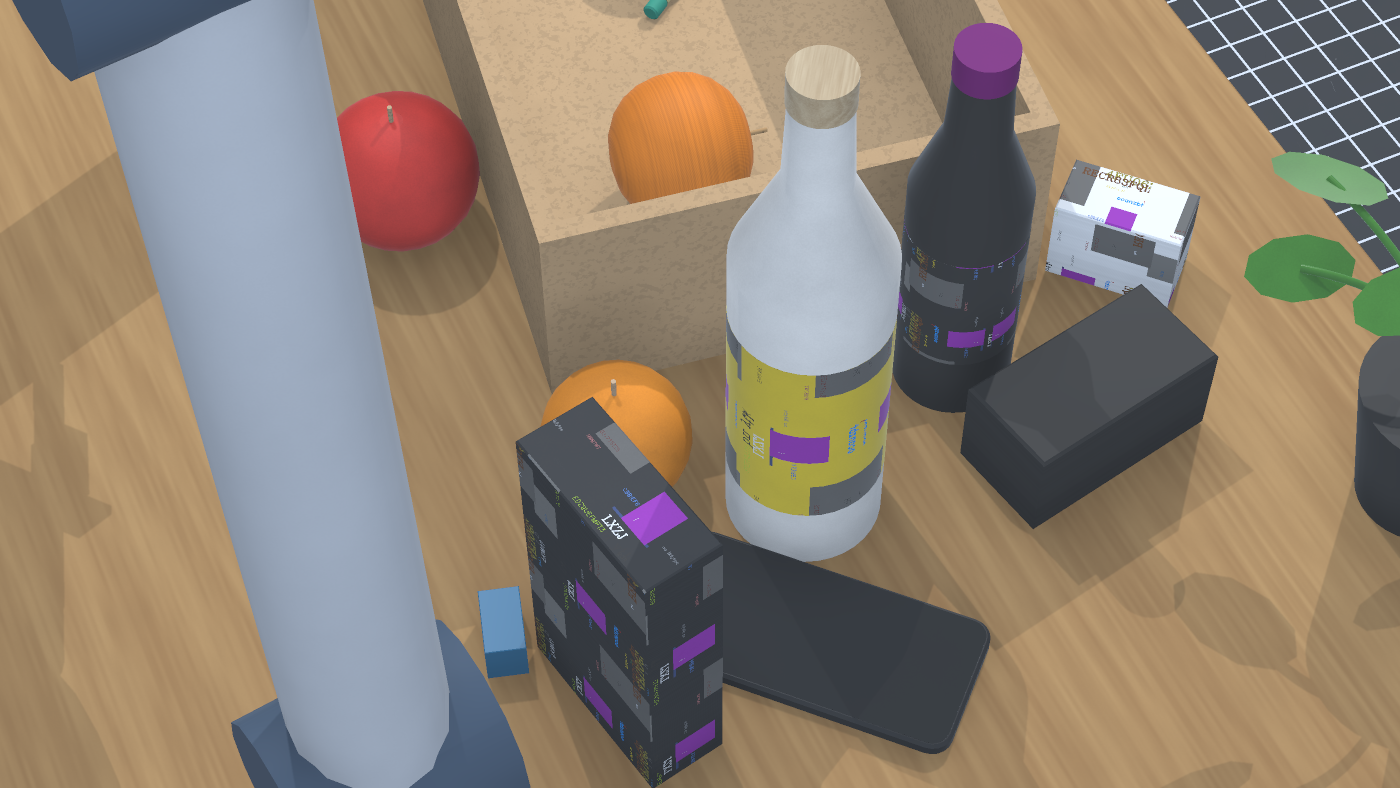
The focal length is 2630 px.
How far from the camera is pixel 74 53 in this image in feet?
2.30

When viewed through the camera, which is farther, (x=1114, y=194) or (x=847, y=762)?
(x=1114, y=194)

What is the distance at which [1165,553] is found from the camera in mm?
1269

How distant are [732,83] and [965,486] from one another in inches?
11.39

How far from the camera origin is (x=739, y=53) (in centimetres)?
146.2

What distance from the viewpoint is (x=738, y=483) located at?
1245mm

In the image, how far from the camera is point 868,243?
3.640 ft

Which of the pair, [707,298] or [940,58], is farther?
[940,58]

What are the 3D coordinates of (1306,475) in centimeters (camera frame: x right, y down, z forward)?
(29.8, 4.0, 129.6)

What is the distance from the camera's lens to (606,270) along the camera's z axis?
1261 millimetres

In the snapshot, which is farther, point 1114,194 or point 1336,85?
point 1336,85

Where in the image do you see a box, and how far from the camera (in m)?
[624, 590], 1.080 m

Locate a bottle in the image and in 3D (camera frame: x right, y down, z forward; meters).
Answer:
[965,230], at (0.122, -0.075, 1.207)

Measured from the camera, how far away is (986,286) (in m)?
1.24

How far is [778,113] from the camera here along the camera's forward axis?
143.5cm

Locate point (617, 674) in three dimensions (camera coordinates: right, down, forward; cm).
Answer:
(-3.6, 12.3, 115.0)

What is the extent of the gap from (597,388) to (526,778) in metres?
0.23

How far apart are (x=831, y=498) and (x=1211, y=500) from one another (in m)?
0.20

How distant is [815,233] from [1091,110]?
392 millimetres
